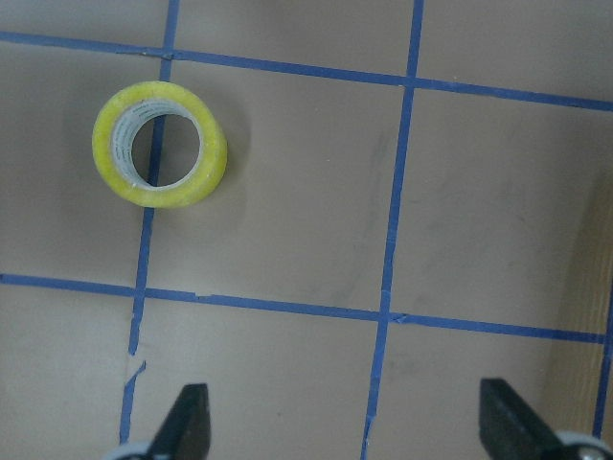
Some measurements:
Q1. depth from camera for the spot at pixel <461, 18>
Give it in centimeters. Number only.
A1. 44.1

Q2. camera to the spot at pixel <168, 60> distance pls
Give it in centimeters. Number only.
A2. 43.4

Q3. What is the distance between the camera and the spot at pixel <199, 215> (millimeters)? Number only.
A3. 439

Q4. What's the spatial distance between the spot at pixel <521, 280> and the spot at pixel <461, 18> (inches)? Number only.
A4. 10.6

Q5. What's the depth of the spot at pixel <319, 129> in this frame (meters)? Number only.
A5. 0.439

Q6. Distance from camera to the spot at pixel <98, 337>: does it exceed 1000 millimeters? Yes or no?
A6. No.

